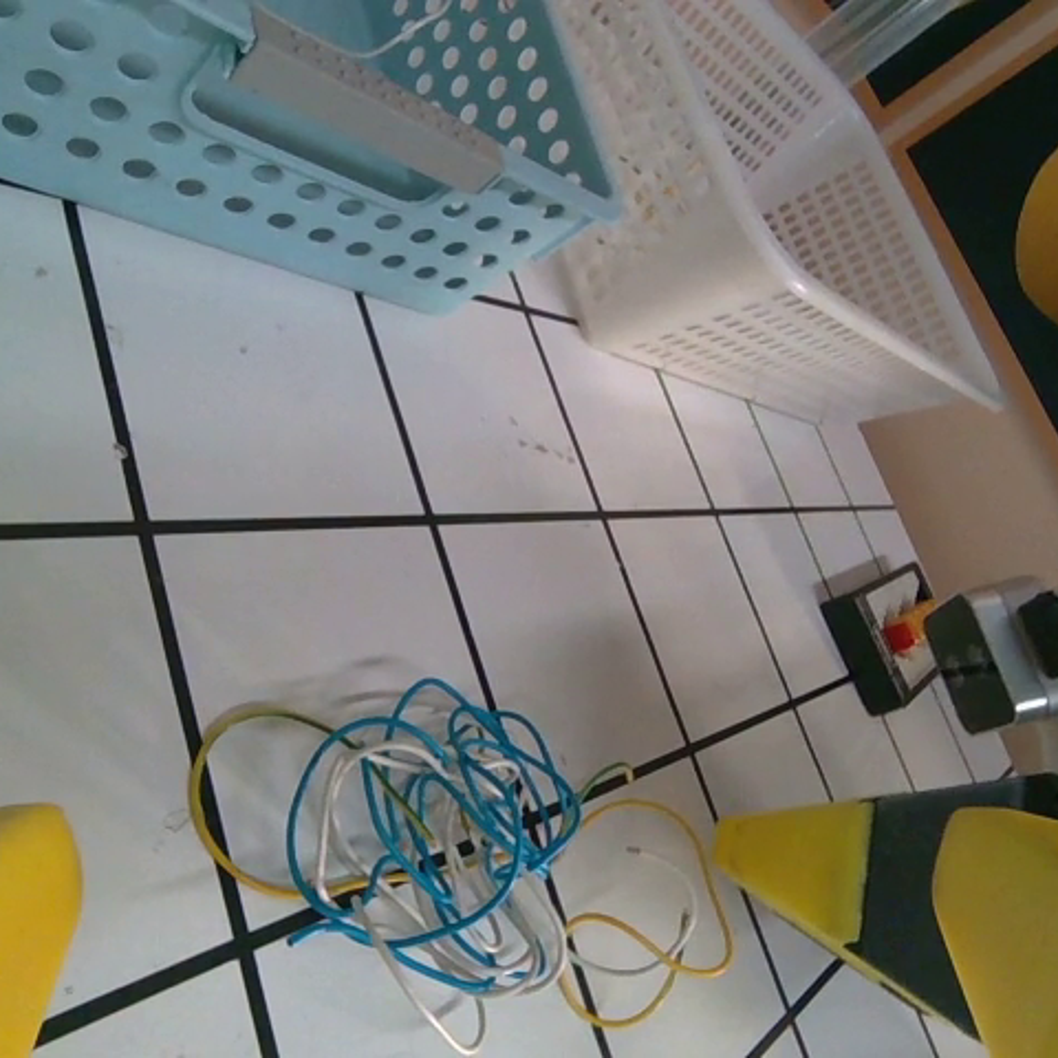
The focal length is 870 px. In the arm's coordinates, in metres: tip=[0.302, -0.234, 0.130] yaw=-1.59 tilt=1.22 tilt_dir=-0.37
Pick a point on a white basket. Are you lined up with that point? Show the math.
White basket: at (768, 270)
Where the gripper would land if lowered straight down: (64, 976)
Error right in the picture ≈ 0.149 m
Error up in the picture ≈ 0.243 m
Picture right, in the arm's axes = (cos(yaw), sin(yaw)) = (cos(-1.59), sin(-1.59)) = (-0.019, -1.000)
Picture up, in the arm's axes = (-sin(yaw), cos(yaw)) = (1.000, -0.019)
Move = error right * picture right + error up * picture up = 0.149 * (-0.019, -1.000) + 0.243 * (1.000, -0.019) = (0.240, -0.154) m
New position = tip + move = (0.302, -0.234) + (0.240, -0.154) = (0.542, -0.388) m
Length of the move = sqrt(0.240^2 + (-0.154)^2) = 0.285 m
Lined up (within 0.02 m)? 0.285 >= 0.02, so no
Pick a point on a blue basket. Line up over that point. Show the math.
Blue basket: at (106, 104)
Where the gripper would land if lowered straight down: (64, 976)
Error right in the picture ≈ -0.059 m (as if seen from straight overhead; perspective puts the point's pixel right of the landing spot)
Error up in the picture ≈ 0.176 m
Picture right, in the arm's axes = (cos(yaw), sin(yaw)) = (cos(-1.59), sin(-1.59)) = (-0.019, -1.000)
Picture up, in the arm's axes = (-sin(yaw), cos(yaw)) = (1.000, -0.019)
Move = error right * picture right + error up * picture up = -0.059 * (-0.019, -1.000) + 0.176 * (1.000, -0.019) = (0.177, 0.056) m
New position = tip + move = (0.302, -0.234) + (0.177, 0.056) = (0.479, -0.178) m
Length of the move = sqrt(0.177^2 + 0.056^2) = 0.186 m
Lined up to begin with (within 0.02 m)? 0.186 >= 0.02, so no
